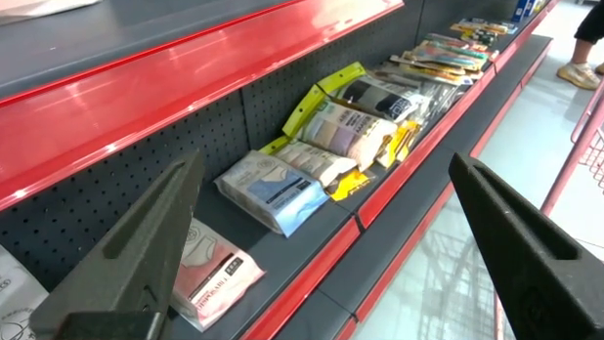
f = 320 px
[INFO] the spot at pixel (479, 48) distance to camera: 118.3 centimeters.
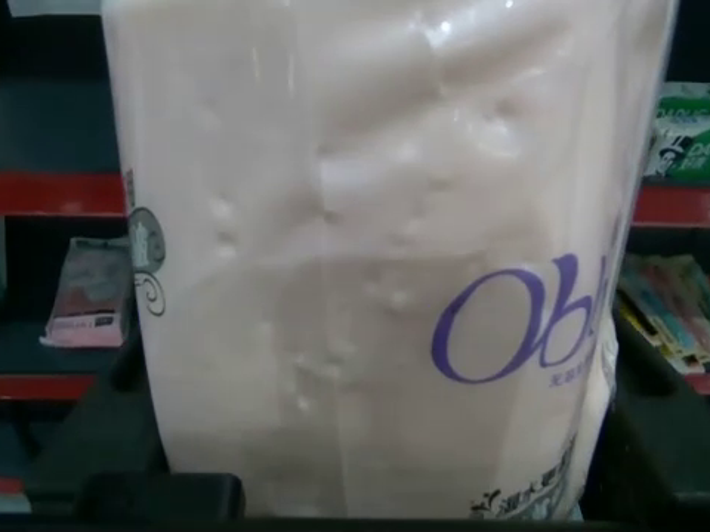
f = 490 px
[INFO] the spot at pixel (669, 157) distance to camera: 47.4 centimeters.
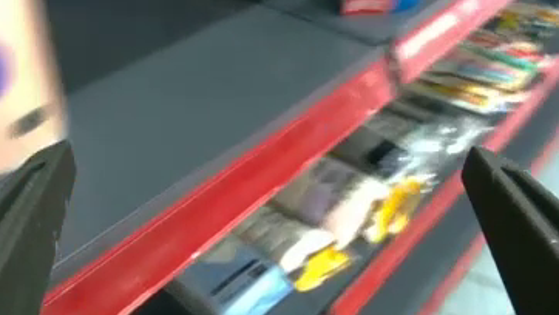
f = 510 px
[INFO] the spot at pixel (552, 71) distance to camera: 127.2 centimeters.
